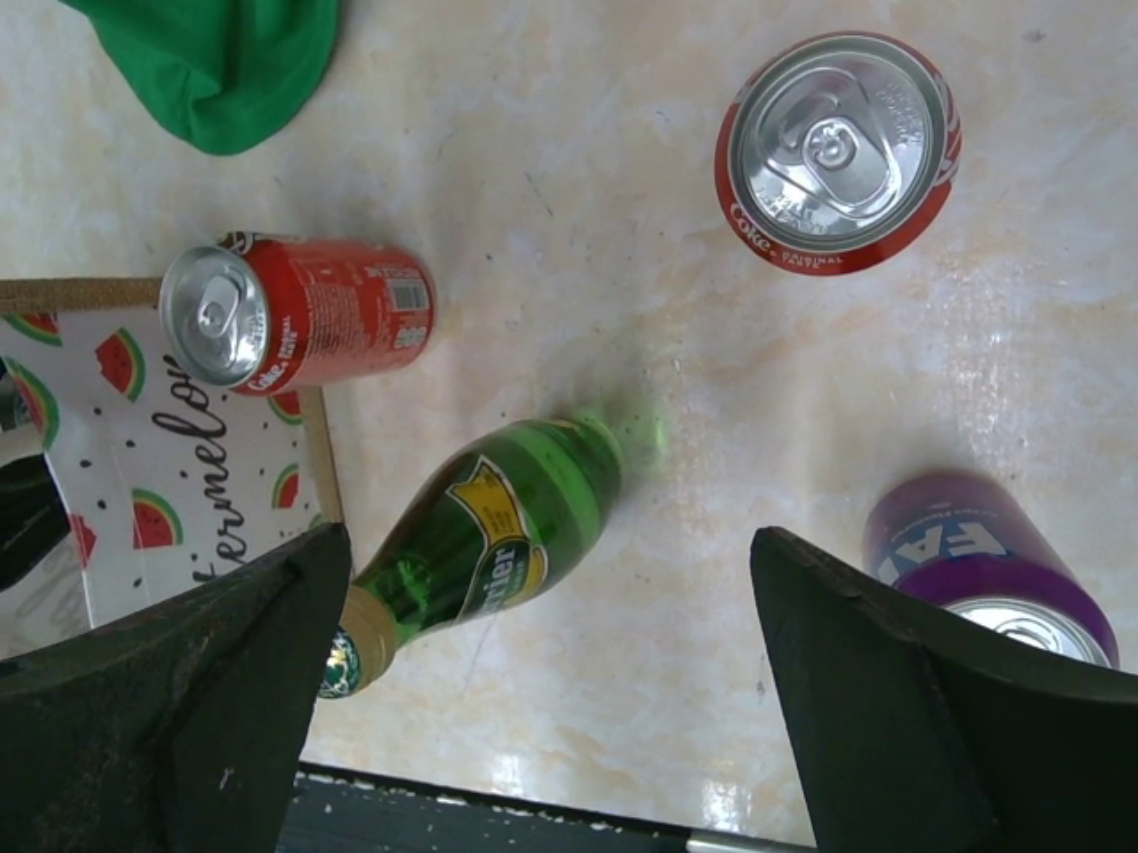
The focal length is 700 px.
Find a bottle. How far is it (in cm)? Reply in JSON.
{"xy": [511, 514], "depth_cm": 24.2}
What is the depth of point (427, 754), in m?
0.420
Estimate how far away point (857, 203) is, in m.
0.182
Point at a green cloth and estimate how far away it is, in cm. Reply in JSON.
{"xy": [223, 70], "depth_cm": 34.5}
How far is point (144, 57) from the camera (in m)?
0.374
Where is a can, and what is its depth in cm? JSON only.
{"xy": [840, 134], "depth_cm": 17.9}
